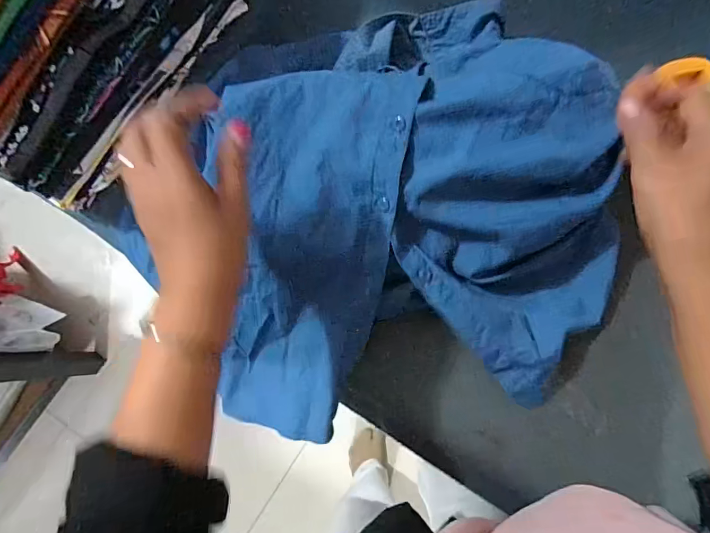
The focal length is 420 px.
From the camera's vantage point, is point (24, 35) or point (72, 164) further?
point (72, 164)

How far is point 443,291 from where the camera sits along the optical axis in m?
0.381

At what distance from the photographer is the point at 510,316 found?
1.302ft

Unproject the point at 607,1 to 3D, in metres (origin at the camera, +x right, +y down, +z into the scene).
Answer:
(0.325, -0.340, 0.545)

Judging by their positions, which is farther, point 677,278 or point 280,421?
point 280,421

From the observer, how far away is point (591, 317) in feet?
1.349

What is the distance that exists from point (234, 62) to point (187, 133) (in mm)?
254

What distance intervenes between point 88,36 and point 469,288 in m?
0.415

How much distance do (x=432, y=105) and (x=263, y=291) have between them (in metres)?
0.221

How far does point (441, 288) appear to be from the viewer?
381mm

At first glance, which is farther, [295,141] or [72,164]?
[72,164]

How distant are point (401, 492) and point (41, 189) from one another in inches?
41.30

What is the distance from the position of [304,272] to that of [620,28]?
1.757 ft

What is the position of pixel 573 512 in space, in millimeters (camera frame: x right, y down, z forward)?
(135, 152, 255)

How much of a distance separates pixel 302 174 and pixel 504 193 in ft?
0.579

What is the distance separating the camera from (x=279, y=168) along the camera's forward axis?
0.381 metres

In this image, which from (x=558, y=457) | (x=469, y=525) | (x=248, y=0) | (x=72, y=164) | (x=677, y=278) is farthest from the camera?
(x=248, y=0)

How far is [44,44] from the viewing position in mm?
365

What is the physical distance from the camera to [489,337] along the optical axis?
0.379 m

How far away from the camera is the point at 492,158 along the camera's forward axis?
35.4 centimetres

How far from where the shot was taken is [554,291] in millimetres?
416

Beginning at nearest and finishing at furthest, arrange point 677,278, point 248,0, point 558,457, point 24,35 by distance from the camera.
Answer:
point 677,278
point 24,35
point 558,457
point 248,0

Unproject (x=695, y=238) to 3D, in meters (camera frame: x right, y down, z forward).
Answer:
(0.194, -0.016, 0.236)
